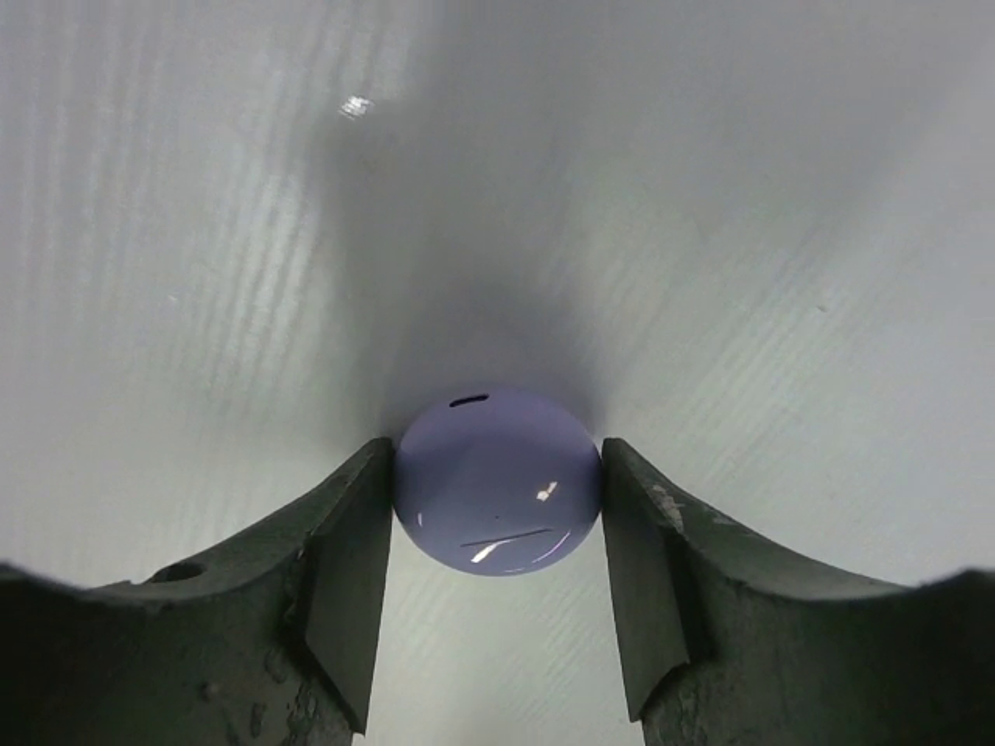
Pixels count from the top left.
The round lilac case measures 4.6 centimetres across.
